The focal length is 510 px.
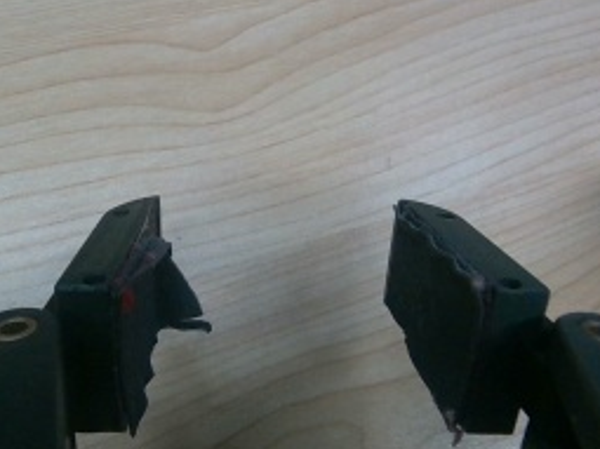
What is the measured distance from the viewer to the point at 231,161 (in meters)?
0.14

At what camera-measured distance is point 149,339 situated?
8.5 cm

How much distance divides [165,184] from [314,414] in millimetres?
71

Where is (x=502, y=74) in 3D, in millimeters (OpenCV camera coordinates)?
(63, -48, 171)

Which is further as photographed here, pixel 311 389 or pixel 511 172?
pixel 511 172

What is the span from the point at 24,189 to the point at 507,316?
0.12 m

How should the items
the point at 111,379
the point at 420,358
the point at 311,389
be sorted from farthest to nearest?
the point at 311,389
the point at 420,358
the point at 111,379

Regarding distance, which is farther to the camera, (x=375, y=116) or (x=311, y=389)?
(x=375, y=116)

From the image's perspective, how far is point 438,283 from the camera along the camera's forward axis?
8.7cm

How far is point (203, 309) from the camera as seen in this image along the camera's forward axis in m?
0.13

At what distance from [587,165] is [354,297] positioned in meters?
0.08

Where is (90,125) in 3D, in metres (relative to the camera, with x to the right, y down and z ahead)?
(-0.062, -0.029, 0.144)

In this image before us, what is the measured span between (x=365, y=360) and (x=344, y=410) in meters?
0.01

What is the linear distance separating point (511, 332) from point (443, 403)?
1.7cm

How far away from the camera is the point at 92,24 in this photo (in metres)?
0.16

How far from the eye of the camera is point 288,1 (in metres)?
0.18

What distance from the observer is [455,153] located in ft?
0.51

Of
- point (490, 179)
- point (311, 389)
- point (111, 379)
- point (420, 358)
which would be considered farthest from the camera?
point (490, 179)

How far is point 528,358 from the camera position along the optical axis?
0.08m

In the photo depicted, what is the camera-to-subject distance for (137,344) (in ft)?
0.26

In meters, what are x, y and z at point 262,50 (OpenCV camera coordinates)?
(-0.013, -0.056, 0.165)

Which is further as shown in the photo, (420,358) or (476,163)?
(476,163)

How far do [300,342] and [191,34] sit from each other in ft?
0.35
